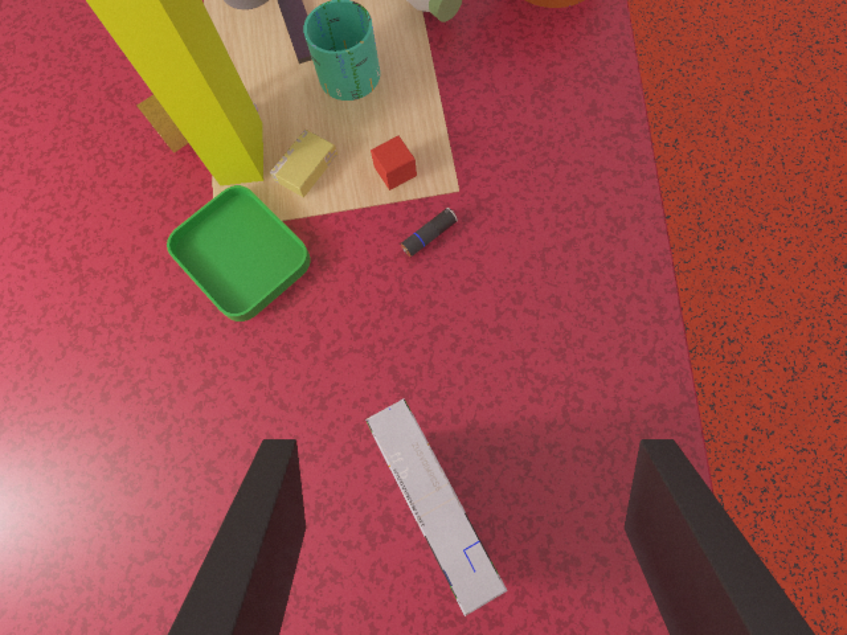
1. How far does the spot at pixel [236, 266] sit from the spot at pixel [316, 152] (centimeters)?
11.9
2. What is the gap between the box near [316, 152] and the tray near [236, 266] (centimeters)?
2.2
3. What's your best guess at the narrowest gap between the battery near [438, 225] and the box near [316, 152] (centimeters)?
9.7
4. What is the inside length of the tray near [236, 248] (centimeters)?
9.7
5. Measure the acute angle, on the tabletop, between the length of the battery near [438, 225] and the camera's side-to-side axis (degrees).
40
